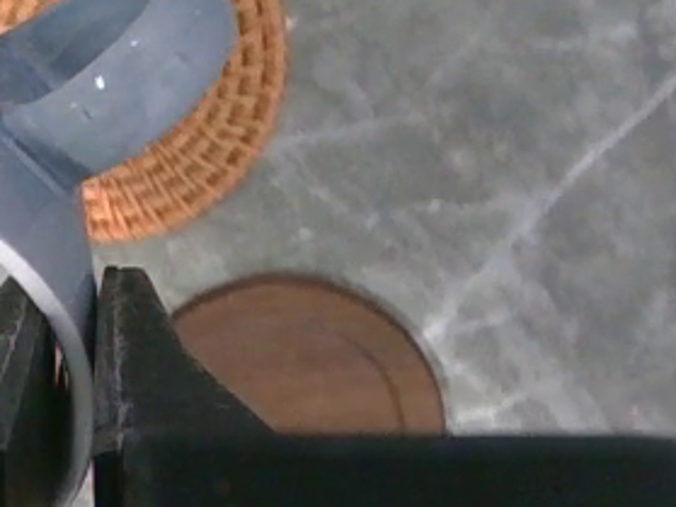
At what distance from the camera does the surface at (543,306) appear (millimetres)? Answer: 302 millimetres.
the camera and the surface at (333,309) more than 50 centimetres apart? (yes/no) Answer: No.
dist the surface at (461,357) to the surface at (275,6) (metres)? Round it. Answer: 0.11 metres.
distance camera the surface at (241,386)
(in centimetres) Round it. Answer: 29 centimetres.
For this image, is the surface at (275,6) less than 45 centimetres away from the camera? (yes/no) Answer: Yes.
